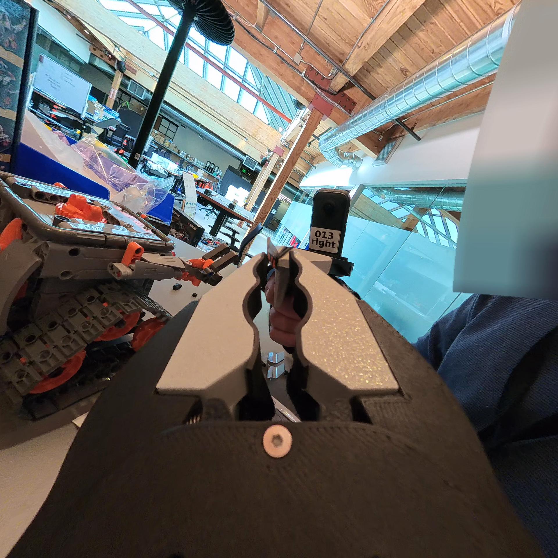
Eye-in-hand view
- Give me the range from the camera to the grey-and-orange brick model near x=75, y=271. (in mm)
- Estimated at 148 millimeters.
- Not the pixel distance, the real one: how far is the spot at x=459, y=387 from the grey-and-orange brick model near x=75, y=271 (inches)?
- They're about 14.9 inches apart.
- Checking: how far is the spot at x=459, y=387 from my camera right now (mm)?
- Around 269 millimeters.
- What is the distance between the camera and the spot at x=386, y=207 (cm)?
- It's about 338.6 centimeters away.
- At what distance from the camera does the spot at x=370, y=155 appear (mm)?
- The camera is 4022 millimeters from the spot at x=370, y=155.
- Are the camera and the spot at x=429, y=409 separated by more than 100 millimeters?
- No.
